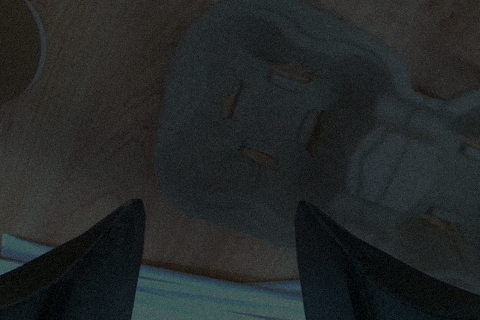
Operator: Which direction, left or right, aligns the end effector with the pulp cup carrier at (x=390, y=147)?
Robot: Right!
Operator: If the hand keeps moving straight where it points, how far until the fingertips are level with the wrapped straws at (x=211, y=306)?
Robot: Still 1.3 centimetres.
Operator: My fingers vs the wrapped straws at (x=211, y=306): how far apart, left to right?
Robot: 0.6 centimetres to the left, more or less.
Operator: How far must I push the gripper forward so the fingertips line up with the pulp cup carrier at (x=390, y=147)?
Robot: 4.3 centimetres ahead.
